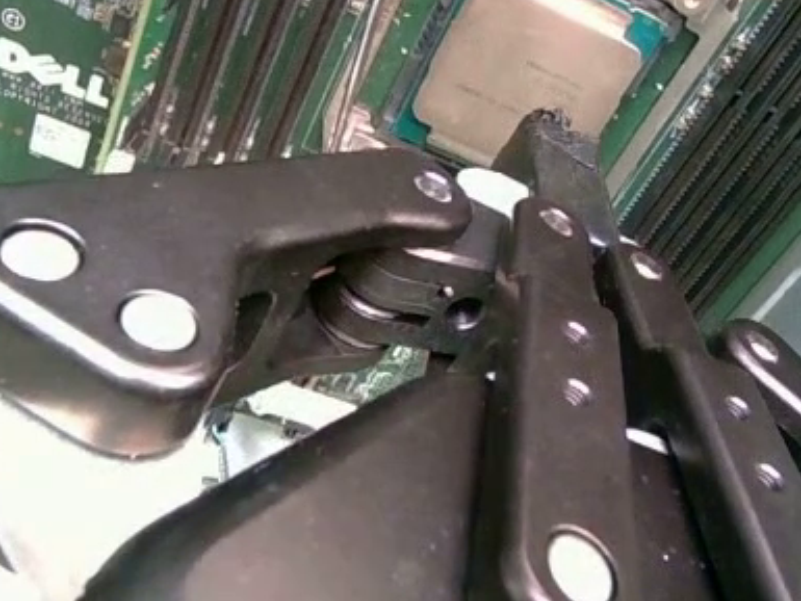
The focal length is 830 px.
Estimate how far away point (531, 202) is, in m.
0.125
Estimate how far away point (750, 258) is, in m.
0.226
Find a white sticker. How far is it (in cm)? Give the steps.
Pixel: (57, 140)
Opposite edges: (33, 132), (86, 149)
Size in pixels = sqrt((86 - 33)**2 + (149 - 132)**2) = 56 px
Real size ~ 1.3 cm
Depth = focal length * real size / size in pixels = 830 * 1.3 / 56 = 19.3 cm
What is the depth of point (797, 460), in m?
0.111
